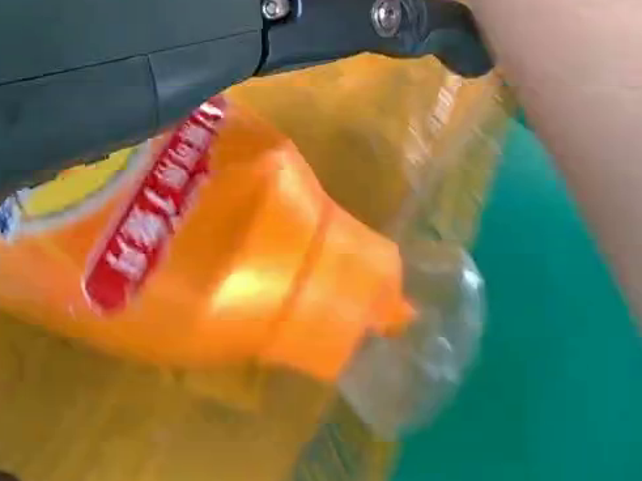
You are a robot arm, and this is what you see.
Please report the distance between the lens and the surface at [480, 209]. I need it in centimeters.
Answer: 21.1 cm
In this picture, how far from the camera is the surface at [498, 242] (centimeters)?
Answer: 20.9 cm
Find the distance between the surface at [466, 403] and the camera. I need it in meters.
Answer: 0.185 m
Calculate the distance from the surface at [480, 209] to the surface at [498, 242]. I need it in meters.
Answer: 0.014 m
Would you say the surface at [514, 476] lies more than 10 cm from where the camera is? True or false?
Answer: true
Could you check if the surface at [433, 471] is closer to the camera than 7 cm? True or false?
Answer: false
